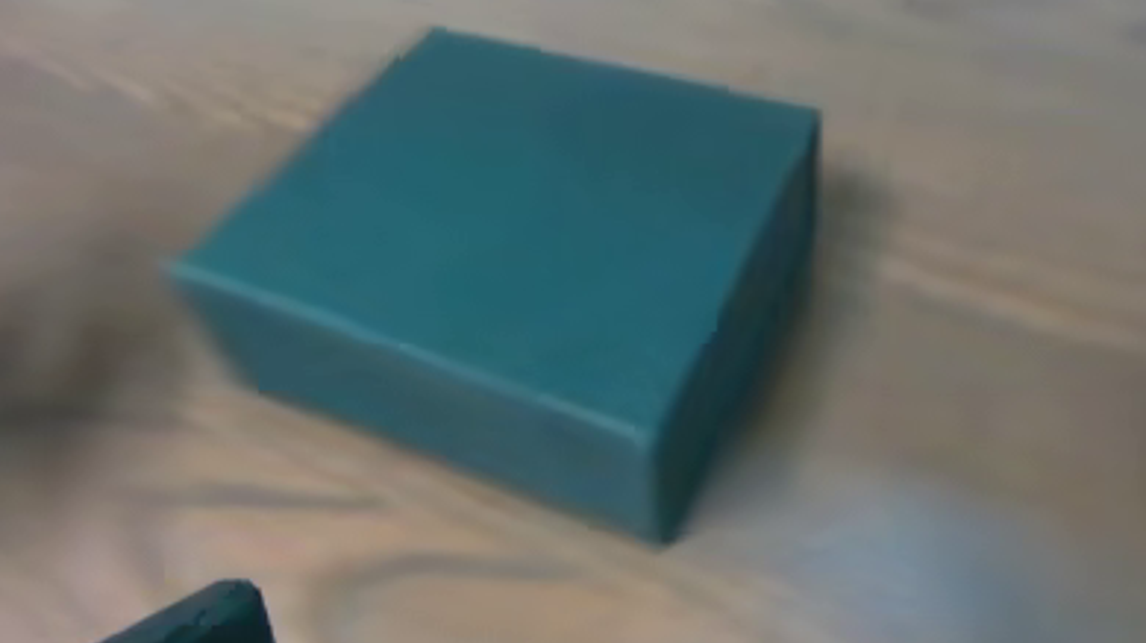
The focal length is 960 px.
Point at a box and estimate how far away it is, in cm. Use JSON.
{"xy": [503, 280], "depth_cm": 34.6}
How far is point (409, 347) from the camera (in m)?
0.33
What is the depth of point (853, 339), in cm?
43.5
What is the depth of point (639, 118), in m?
0.41
